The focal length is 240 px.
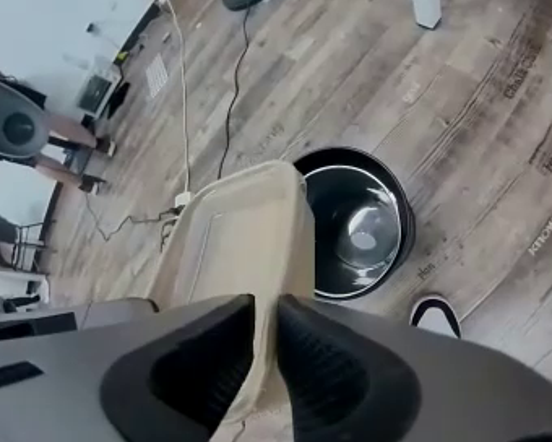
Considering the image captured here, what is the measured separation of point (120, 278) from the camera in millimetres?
1166

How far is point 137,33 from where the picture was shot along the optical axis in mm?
1526

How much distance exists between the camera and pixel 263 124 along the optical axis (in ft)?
2.48

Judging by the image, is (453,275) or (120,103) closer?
(453,275)

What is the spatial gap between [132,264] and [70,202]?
4.670ft

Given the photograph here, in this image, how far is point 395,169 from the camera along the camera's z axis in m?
0.54

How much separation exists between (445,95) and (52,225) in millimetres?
3370

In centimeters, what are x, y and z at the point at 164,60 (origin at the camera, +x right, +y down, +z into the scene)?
(-67.6, -94.7, 120.9)

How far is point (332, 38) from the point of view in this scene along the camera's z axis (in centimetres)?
64.7

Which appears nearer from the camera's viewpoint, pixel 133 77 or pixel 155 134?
pixel 155 134

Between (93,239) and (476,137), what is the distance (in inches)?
76.89

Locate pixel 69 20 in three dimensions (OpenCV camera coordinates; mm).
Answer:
(-1580, -1443, 1123)

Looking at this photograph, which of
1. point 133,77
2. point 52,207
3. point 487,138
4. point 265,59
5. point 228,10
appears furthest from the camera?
point 52,207

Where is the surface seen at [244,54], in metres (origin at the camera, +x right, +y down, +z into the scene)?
(-0.124, -0.663, 0.845)

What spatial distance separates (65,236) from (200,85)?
6.341 feet

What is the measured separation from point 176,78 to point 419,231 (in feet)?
4.19

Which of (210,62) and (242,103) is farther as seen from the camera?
(210,62)

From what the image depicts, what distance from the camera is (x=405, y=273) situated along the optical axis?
0.52 m

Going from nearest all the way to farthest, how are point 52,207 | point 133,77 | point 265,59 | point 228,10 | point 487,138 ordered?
1. point 487,138
2. point 265,59
3. point 228,10
4. point 133,77
5. point 52,207

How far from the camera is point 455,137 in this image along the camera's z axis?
0.47 m

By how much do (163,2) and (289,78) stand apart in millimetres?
1404

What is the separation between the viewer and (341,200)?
537 mm

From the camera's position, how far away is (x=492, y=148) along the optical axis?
430 millimetres
